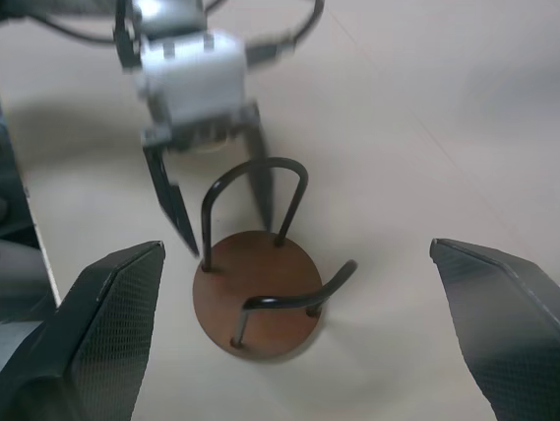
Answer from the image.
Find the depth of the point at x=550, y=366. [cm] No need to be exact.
Estimated at 6 cm.

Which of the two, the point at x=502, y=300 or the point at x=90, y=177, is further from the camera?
The point at x=90, y=177 is further away.

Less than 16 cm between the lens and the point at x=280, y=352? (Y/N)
N.

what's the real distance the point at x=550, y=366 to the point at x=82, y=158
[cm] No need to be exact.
It's about 37 cm.

